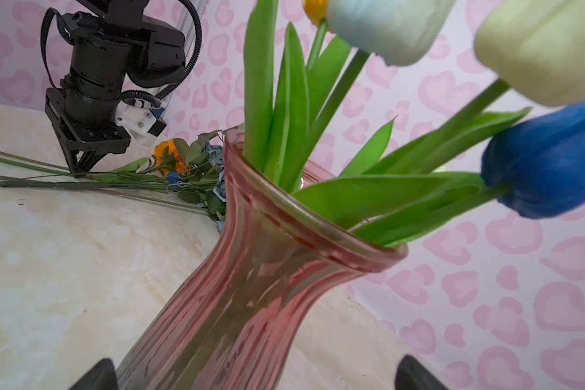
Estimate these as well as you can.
Q: The blue tulip seen at (560,155) doesn't move. Which way, right or left, does the vase seen at (200,371) need to travel in the image to reach it?
A: right
Q: which way from the gripper is the green stem seen at (356,69) in the image, left or right?
A: right
Q: Does sliding the vase seen at (200,371) across to the blue tulip seen at (560,155) bring it closer to the camera or take it farther from the camera?
A: closer
Q: Vertically in the image, from the blue tulip seen at (560,155) to the vase seen at (200,371): up or down?
A: down
